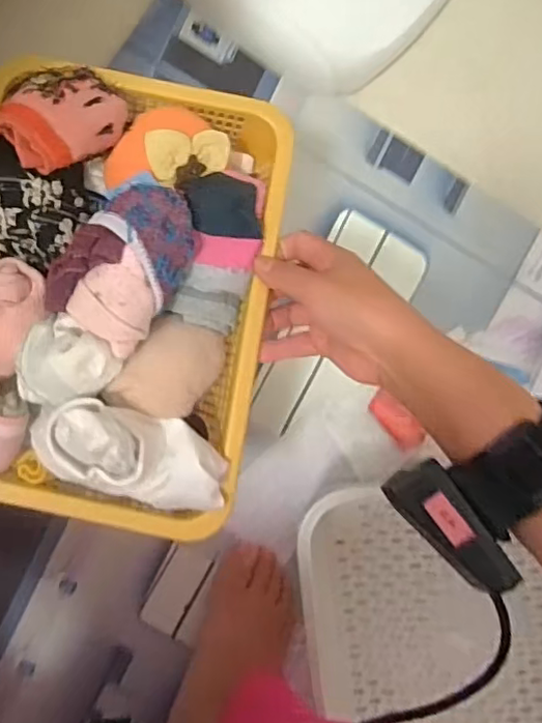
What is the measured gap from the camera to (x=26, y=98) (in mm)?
368

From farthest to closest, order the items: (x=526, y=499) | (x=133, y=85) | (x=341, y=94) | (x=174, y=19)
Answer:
1. (x=341, y=94)
2. (x=174, y=19)
3. (x=133, y=85)
4. (x=526, y=499)

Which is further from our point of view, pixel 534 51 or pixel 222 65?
pixel 534 51

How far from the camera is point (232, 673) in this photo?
2.038ft

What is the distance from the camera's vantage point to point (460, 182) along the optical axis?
681 mm

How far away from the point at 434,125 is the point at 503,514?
461mm

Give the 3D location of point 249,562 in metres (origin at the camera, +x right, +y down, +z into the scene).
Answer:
(-0.030, 0.178, 0.641)

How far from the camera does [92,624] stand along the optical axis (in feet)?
2.036

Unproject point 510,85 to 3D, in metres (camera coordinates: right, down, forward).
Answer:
(0.253, -0.306, 0.676)

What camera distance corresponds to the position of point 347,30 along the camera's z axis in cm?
60.9

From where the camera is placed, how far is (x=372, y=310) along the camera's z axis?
380mm

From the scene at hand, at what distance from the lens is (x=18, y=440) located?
0.405 metres

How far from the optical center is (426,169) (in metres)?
0.667

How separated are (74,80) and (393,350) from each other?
0.274 m

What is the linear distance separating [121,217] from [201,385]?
0.406 feet

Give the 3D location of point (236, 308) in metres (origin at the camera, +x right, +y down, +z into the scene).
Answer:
(-0.028, -0.044, 0.450)

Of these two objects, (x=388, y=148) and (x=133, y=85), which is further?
(x=388, y=148)

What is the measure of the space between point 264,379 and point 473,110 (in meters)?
0.371

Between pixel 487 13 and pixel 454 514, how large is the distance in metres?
0.551

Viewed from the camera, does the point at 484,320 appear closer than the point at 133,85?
No

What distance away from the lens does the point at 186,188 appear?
16.69 inches

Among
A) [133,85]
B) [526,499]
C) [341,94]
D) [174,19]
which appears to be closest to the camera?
[526,499]

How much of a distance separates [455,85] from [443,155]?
0.252ft
